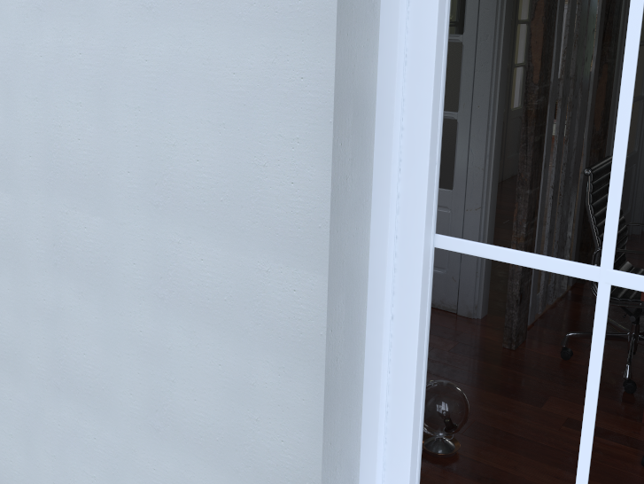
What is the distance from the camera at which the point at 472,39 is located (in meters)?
4.26

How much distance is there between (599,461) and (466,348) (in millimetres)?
1075

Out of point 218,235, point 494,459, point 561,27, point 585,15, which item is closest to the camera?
point 218,235

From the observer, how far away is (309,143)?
151cm

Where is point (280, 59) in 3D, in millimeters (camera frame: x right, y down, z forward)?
(-81, -354, 1505)

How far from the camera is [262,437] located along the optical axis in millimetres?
1767

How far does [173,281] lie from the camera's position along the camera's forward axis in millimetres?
1816

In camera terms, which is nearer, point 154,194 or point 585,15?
point 154,194

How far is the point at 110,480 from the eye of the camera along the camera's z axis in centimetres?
212

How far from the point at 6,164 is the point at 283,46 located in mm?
990

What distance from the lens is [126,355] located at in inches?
77.6

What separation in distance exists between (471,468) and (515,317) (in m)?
1.20

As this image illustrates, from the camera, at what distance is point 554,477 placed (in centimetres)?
318

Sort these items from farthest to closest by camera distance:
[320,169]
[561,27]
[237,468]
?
[561,27], [237,468], [320,169]

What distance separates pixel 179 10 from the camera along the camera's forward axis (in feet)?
5.31

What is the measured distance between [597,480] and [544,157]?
1.77m

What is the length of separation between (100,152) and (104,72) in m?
0.19

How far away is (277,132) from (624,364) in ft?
10.5

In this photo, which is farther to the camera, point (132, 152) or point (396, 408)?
point (132, 152)

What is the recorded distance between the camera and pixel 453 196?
4548mm

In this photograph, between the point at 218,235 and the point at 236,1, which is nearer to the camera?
the point at 236,1

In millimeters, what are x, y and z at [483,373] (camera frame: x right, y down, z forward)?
(795, 646, 4000)

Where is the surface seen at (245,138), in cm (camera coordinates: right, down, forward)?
(-16, -21, 160)
